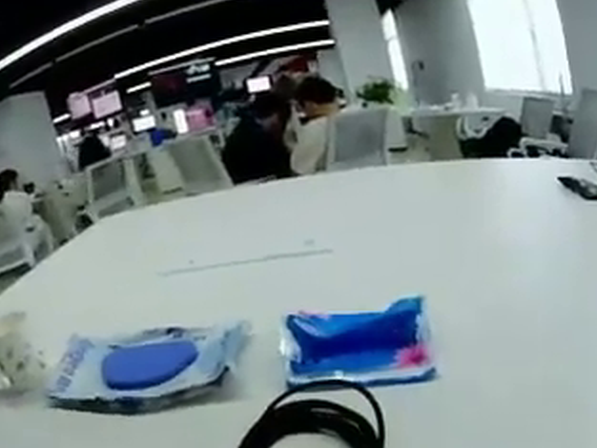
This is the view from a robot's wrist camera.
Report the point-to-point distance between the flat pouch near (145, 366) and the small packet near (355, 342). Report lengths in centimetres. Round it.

21 cm

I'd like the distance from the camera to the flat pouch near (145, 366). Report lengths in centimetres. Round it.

Looks like 36 cm.

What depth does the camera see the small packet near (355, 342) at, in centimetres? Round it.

Estimated at 35 cm.

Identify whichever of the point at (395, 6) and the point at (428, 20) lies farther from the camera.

That's the point at (395, 6).

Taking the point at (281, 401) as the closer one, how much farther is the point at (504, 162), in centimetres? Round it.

Estimated 76 cm.

